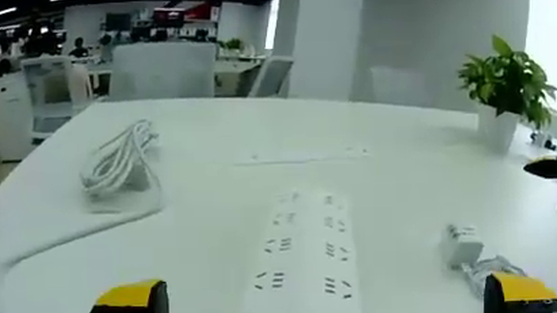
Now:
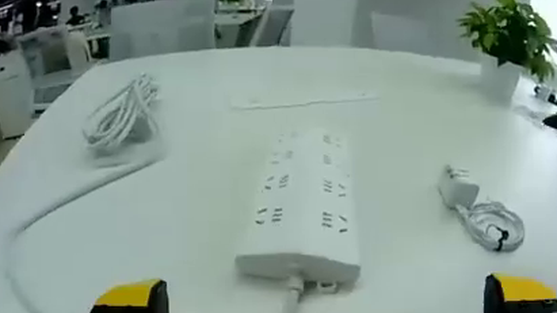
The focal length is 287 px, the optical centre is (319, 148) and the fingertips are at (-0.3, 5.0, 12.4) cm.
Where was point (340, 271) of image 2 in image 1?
out of view
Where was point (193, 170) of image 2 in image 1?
[191, 225]
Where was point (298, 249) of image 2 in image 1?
out of view
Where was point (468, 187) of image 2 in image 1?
[472, 245]
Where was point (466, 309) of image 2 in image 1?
out of view
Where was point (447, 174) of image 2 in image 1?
[451, 233]
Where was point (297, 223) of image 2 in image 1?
[298, 289]
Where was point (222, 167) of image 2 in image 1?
[221, 224]
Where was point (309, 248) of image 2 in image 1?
out of view
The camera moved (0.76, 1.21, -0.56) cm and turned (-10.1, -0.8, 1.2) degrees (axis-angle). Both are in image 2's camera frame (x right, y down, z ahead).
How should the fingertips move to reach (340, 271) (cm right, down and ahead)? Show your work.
Same point in image 1: out of view, so can't triangulate
Depth by eye ~ 19.2 cm
Right of the camera ~ 1.6 cm
Down from the camera ~ 8.8 cm
From the fingertips = (right, down, depth) - fingertips = (1.6, 8.8, 19.2) - (-0.3, 5.0, 12.4) = (1.9, 3.8, 6.8) cm
Would closing now pinch that exact spot? no
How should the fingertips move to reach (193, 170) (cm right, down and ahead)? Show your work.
Same point in image 1: (191, 225)
Lens distortion: too large to triangulate
Depth by eye ~ 30.9 cm
Right of the camera ~ -14.6 cm
Down from the camera ~ 2.5 cm
From the fingertips = (right, down, depth) - fingertips = (-14.6, 2.5, 30.9) - (-0.3, 5.0, 12.4) = (-14.3, -2.5, 18.5) cm
Would closing now pinch that exact spot? no
